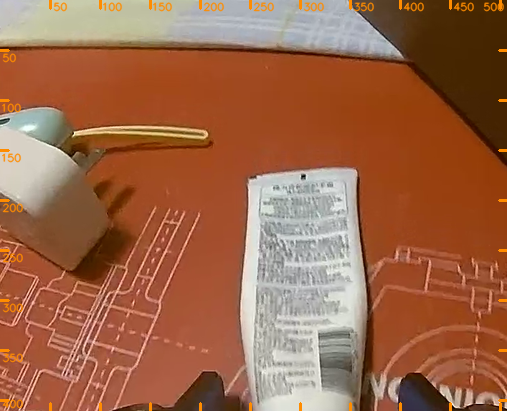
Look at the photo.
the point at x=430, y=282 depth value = 182 mm
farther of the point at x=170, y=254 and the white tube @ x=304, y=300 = the point at x=170, y=254
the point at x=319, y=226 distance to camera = 182 mm
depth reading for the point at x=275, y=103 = 256 mm
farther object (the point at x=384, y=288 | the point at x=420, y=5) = the point at x=420, y=5
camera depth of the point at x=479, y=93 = 208 mm
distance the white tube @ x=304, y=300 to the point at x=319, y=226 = 38 mm
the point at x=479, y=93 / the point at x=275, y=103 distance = 96 mm
